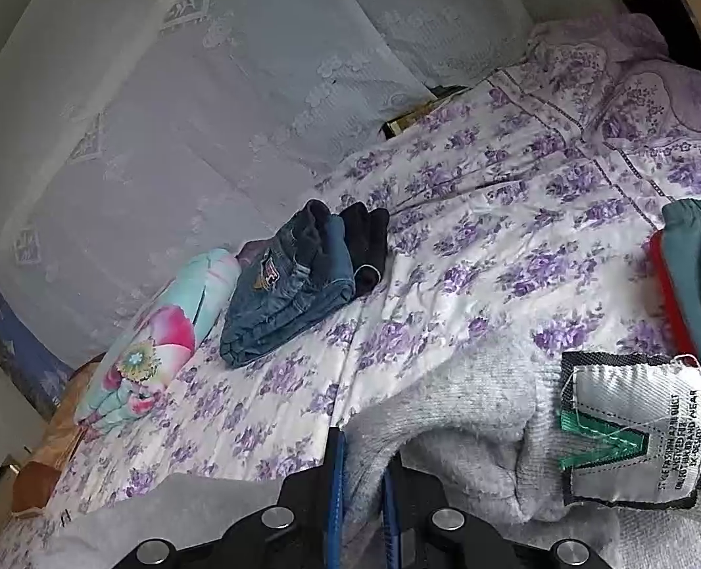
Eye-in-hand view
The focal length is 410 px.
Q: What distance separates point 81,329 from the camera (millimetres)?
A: Roughly 1148 mm.
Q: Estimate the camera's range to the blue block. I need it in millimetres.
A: Blue block not visible.
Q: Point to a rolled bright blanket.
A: 162,337
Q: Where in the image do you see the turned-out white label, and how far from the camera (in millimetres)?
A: 635,430, 97 mm
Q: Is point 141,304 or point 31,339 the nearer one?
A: Point 141,304.
